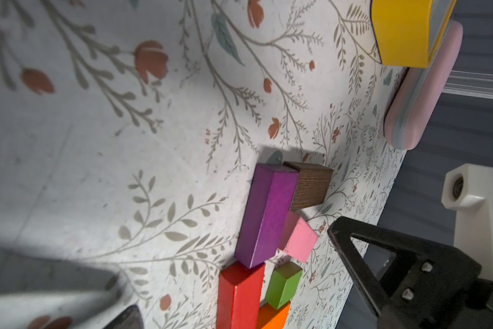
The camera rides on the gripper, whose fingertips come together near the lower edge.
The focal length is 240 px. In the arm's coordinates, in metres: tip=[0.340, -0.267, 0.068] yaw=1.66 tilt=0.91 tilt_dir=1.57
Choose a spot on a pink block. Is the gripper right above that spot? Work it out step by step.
Pink block: at (299, 237)
Spot straight below the gripper: (188, 259)
Offset right in the image: about 0.082 m
Offset up in the image: about -0.035 m (measured parallel to the ground, though from here the point appears above the landing spot)
Image right, in the arm's axes = (cos(yaw), sin(yaw)) = (cos(1.66), sin(1.66)) = (-0.089, 0.996)
Image up, in the arm's axes = (-sin(yaw), cos(yaw)) = (-0.996, -0.089)
Move = offset right * image right + offset up * image up = 0.082 * (-0.089, 0.996) + (-0.035) * (-0.996, -0.089) = (0.028, 0.085) m
New position = tip + move = (0.340, -0.267) + (0.028, 0.085) = (0.368, -0.182) m
Length of the move = sqrt(0.028^2 + 0.085^2) = 0.089 m
Lined up (within 0.02 m)? 0.089 >= 0.02, so no
